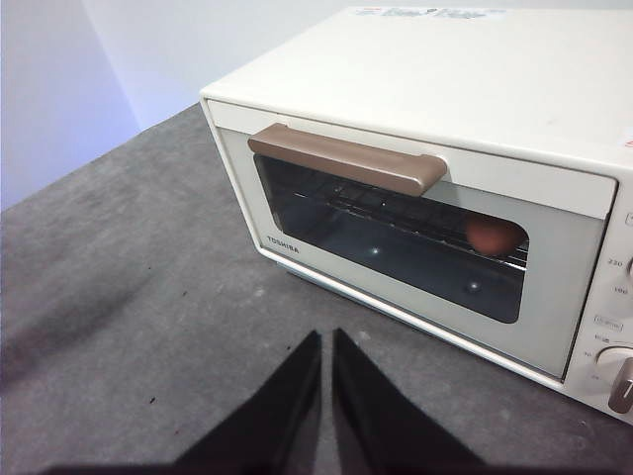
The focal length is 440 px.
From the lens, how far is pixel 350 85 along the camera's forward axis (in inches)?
12.09

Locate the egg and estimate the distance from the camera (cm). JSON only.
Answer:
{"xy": [494, 237], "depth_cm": 27.7}

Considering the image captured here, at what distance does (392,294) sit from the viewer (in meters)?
0.363

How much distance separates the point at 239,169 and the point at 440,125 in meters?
0.203

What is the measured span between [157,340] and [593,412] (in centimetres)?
36.5

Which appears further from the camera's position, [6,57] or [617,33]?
[6,57]

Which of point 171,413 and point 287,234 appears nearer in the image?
point 171,413

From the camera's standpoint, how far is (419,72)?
0.302 metres

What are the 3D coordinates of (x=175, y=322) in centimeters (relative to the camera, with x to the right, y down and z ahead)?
(-14.7, 8.5, 44.1)

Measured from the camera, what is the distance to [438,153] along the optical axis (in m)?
0.242

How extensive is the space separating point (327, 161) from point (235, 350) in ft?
0.715

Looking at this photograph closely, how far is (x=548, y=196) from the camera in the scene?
217 millimetres

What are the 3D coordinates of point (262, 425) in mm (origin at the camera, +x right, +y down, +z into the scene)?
(-10, 32, 75)

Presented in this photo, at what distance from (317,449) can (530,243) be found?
0.205 metres

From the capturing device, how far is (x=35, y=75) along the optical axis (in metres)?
1.077

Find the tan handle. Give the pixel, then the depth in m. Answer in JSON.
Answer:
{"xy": [346, 159], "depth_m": 0.256}

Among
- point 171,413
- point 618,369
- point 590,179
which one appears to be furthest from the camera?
point 171,413

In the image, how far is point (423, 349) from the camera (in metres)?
0.370

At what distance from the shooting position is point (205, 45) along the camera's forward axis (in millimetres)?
948
